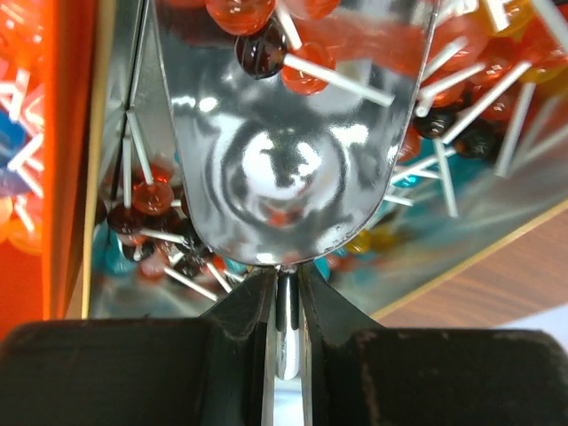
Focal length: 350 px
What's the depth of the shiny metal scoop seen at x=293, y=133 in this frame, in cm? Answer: 10.5
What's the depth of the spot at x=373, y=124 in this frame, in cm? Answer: 10.5
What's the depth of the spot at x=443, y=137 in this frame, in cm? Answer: 11.4
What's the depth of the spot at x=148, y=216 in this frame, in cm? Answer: 14.5
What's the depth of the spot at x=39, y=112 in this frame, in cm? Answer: 10.2
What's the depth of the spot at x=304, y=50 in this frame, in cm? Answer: 9.2
